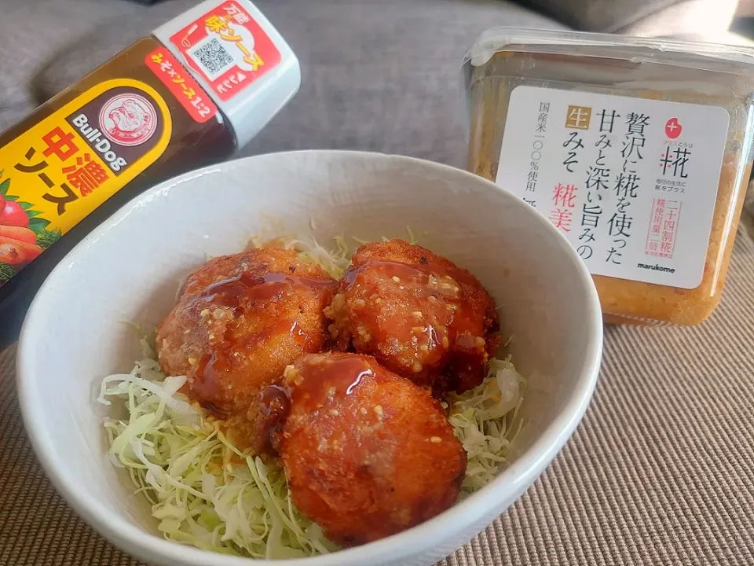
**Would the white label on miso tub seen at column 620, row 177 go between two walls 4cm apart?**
Nope.

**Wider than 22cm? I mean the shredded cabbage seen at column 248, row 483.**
Nope.

